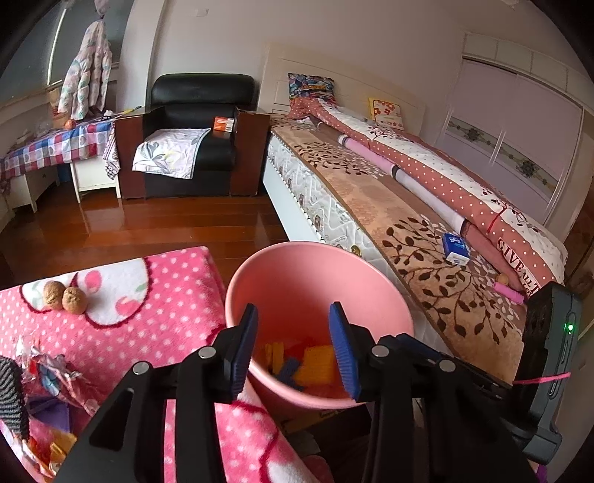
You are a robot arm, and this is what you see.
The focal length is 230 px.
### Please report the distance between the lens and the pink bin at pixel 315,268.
341 mm

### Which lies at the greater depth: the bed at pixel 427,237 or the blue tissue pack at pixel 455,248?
The bed

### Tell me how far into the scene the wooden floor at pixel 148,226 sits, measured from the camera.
1064 mm

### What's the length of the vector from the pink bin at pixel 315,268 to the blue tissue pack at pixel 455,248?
322 mm

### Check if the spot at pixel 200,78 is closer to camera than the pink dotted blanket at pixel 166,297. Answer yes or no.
No

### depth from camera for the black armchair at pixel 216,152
1163 mm

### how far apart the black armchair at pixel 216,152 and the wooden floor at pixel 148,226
566 mm

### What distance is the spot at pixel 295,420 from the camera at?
332 mm

